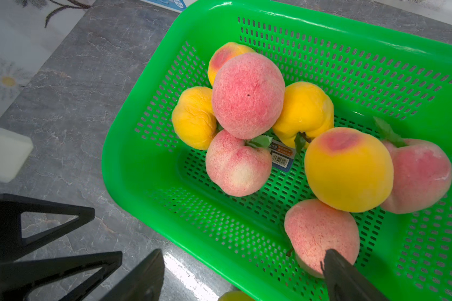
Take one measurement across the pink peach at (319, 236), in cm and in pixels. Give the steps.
Actual span ≈ 6.6 cm
Edge pixels: (292, 246), (356, 223)
Apparent span = √((356 − 292)² + (246 − 223)²) = 68 px
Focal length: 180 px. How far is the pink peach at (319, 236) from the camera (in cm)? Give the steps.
Depth = focal length × actual span / apparent span = 180 × 6.6 / 68 = 17.5 cm
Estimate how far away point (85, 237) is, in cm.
29.3
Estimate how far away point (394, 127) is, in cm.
24.1
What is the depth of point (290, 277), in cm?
17.3
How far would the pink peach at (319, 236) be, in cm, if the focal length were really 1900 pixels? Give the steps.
Depth = focal length × actual span / apparent span = 1900 × 6.6 / 68 = 184.4 cm
